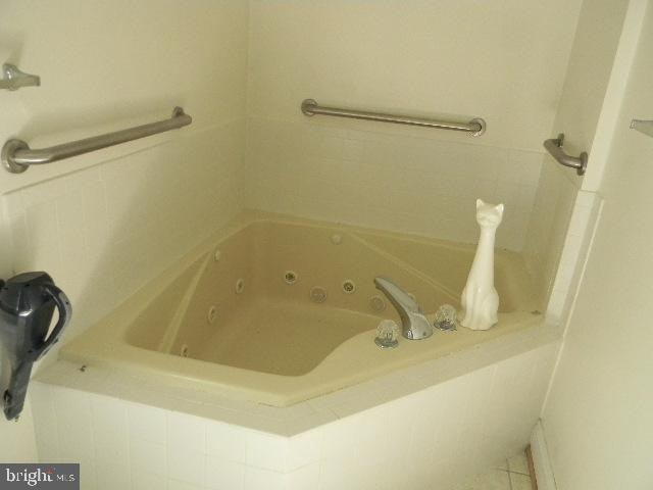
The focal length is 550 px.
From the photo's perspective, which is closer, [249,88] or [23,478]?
[23,478]

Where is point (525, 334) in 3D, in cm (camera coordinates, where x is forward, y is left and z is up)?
(148, -54, -24)

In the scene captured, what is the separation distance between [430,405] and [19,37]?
1.10 meters

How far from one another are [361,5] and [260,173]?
73 cm

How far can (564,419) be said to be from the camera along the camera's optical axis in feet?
4.65

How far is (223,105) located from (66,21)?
2.74 feet

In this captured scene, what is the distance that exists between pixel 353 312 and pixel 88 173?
3.91 feet

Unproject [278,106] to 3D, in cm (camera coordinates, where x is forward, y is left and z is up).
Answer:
(210, 19, 53)

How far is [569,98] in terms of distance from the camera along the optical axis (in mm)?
1721

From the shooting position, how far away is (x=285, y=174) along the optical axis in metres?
2.17

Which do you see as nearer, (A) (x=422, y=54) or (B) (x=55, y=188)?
(B) (x=55, y=188)

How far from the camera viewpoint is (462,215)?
2.05m

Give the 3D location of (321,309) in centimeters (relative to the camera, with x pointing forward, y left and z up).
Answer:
(215, 2, -25)

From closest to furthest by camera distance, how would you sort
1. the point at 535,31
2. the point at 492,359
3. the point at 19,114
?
1. the point at 19,114
2. the point at 492,359
3. the point at 535,31

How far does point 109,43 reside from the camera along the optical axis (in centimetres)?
122

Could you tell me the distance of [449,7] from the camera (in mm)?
1846

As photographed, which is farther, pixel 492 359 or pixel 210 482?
pixel 492 359

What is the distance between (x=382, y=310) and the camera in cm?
209

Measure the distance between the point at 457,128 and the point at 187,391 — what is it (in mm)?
1273

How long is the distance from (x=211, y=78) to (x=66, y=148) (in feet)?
2.71

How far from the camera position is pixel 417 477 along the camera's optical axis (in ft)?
4.41

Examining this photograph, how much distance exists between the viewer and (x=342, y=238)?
6.92 feet

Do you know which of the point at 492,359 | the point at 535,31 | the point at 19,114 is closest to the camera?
the point at 19,114
